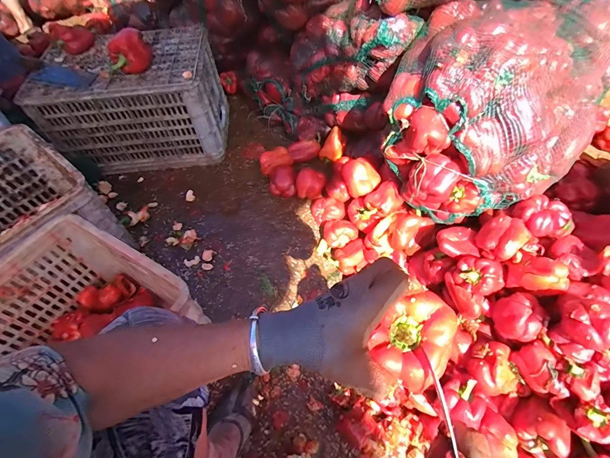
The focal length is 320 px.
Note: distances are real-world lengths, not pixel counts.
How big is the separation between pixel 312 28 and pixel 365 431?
98.1cm

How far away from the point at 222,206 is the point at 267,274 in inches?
11.22

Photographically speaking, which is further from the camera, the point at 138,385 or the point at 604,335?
the point at 604,335

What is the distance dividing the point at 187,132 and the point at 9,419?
0.950m

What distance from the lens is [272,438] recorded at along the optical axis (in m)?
0.668

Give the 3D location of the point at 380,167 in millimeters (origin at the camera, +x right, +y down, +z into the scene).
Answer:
(211, -174, 912)

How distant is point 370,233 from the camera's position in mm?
822

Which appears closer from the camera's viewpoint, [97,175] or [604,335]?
[604,335]

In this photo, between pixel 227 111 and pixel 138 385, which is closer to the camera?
pixel 138 385

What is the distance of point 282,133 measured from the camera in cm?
123.4

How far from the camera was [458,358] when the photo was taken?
2.119 feet

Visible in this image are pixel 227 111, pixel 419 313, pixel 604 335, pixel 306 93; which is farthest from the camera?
pixel 227 111

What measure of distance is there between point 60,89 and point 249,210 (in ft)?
2.044

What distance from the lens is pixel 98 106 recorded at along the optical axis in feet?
3.004

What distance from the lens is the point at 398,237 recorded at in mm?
798

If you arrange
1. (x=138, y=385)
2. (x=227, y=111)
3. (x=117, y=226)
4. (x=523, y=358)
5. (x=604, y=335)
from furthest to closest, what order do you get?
(x=227, y=111)
(x=117, y=226)
(x=523, y=358)
(x=604, y=335)
(x=138, y=385)

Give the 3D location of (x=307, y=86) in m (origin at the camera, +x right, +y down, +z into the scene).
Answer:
(0.007, -0.441, 1.008)

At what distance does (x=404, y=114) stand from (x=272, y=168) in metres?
0.472

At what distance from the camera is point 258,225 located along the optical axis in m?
0.968

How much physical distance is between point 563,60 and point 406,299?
70.0cm

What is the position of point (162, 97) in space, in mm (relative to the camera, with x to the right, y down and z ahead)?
(-401, -371, 917)

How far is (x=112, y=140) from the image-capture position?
3.357ft

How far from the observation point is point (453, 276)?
2.207 feet
